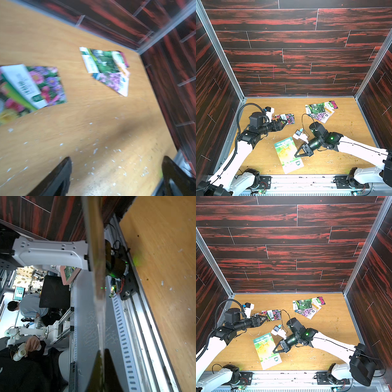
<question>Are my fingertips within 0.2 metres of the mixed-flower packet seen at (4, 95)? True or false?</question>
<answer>False.</answer>
